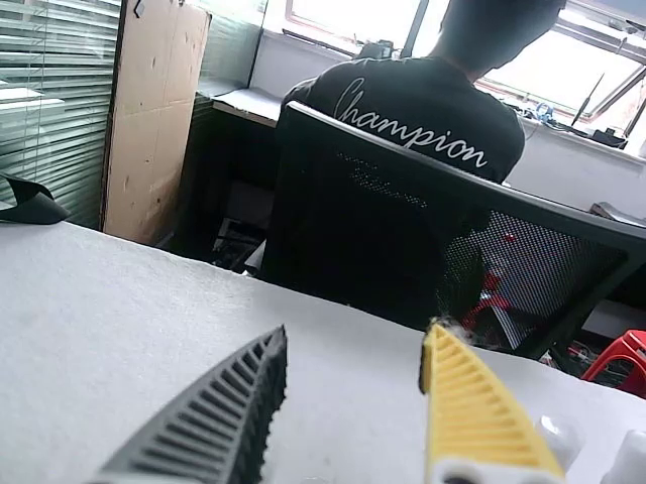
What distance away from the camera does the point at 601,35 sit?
223.4 centimetres

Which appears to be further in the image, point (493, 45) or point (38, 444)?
point (493, 45)

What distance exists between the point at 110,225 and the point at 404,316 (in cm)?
76.8

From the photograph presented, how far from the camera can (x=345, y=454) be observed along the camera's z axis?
0.33 metres

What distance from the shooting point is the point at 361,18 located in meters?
2.30

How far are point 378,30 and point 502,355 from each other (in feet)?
7.08

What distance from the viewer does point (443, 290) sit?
1.930ft

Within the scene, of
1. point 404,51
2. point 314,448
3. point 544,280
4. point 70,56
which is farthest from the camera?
point 404,51

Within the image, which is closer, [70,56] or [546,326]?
[546,326]

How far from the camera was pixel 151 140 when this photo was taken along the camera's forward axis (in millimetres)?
1163

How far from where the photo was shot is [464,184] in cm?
45.8

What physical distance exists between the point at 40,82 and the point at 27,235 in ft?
1.42

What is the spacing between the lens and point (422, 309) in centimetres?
60.9

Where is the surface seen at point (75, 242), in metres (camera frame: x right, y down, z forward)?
(-0.257, 0.000, 0.471)

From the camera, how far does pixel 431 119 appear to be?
0.81 meters

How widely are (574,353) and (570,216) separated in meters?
1.90

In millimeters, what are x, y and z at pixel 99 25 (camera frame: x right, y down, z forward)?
(-415, -400, 840)

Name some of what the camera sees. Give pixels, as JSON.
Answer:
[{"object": "black mesh chair", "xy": [404, 233]}]
